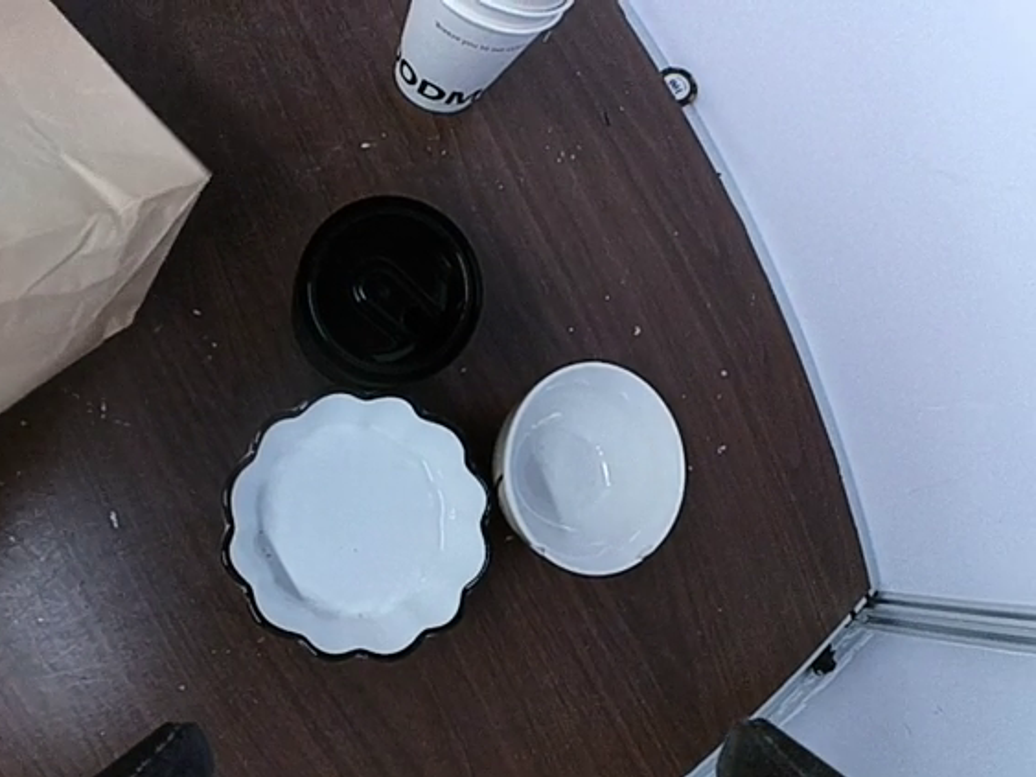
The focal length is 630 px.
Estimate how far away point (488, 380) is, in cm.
38.5
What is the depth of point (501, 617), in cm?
37.6
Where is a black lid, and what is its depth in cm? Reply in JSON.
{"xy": [387, 277], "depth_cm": 29.7}
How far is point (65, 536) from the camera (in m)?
0.29
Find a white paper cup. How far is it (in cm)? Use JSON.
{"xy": [457, 45], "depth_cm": 30.6}
